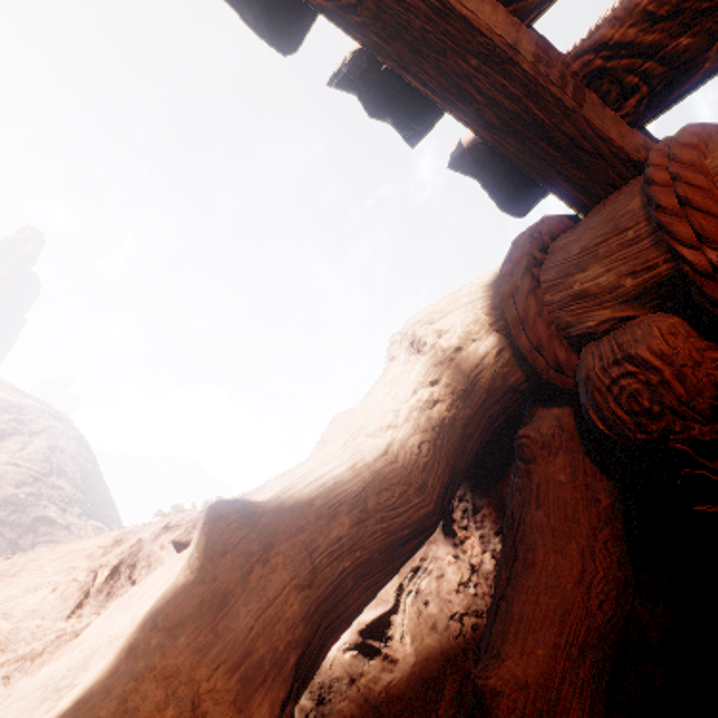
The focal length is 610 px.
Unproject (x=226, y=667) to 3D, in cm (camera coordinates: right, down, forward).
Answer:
(-24, 58, 124)

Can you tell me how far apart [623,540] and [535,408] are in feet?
1.49

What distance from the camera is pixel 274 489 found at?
1564mm

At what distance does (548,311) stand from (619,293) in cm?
24

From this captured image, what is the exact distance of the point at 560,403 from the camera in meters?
1.87

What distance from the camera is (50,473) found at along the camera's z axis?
220 feet

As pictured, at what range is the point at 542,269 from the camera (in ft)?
5.73

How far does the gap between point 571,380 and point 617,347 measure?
0.26 meters

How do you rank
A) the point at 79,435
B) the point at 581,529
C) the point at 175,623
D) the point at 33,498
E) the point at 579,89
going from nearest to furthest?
the point at 175,623
the point at 579,89
the point at 581,529
the point at 33,498
the point at 79,435

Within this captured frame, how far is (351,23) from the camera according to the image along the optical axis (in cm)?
153

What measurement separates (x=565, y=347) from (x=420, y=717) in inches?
43.4

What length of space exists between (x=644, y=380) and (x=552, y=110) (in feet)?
2.45

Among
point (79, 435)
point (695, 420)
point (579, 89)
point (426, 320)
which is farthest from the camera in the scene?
point (79, 435)

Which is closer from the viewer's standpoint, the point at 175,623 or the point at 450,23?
the point at 175,623

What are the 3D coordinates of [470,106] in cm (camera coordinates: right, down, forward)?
(31, -70, 162)

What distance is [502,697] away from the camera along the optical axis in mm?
1487

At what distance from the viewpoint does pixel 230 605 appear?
52.8 inches

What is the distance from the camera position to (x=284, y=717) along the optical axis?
4.15 feet

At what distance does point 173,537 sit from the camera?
4503 millimetres

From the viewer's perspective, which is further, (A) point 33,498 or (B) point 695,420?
(A) point 33,498

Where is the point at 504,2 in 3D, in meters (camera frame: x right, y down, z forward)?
(0.38, -0.91, 1.46)

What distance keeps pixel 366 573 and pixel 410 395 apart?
474 millimetres
